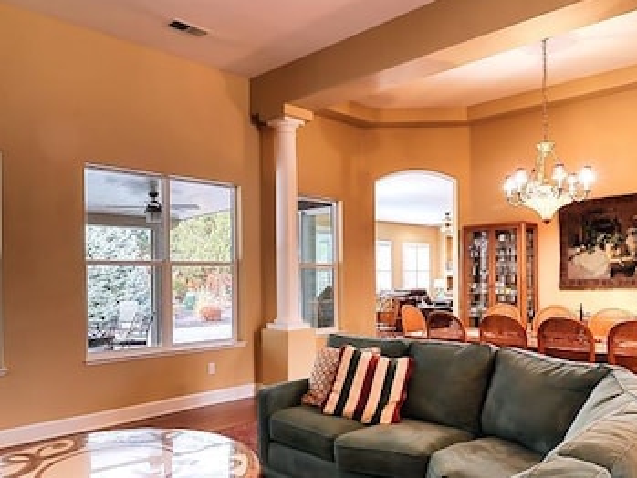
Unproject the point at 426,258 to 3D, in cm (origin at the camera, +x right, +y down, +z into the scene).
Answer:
(311, 61, 1607)

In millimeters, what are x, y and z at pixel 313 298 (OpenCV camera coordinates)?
(-79, 746, 6676)

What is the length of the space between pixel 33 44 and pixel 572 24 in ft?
13.3

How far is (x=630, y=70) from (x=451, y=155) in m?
2.12

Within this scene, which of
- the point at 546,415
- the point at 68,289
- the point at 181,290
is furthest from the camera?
the point at 181,290

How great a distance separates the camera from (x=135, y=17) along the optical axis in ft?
15.0

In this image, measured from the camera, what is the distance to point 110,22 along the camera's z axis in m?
4.65

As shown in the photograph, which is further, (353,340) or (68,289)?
(68,289)

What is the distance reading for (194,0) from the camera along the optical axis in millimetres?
4321

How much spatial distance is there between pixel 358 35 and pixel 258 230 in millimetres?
2251

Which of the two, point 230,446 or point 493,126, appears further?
point 493,126

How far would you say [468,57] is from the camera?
448 centimetres

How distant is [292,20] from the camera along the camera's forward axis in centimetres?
468

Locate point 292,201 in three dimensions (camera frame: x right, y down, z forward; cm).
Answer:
(-28, -38, 583)

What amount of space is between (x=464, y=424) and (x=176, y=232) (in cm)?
351

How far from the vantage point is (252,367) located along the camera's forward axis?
587 cm

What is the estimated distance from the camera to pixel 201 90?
220 inches

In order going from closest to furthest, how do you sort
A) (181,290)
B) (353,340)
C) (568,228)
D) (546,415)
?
(546,415), (353,340), (181,290), (568,228)

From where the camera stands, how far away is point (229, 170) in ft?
19.0

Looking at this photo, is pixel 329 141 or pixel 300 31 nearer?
pixel 300 31

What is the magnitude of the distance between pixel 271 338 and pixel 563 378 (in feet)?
11.7

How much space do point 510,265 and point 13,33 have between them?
568cm

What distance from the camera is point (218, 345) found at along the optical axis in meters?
5.59
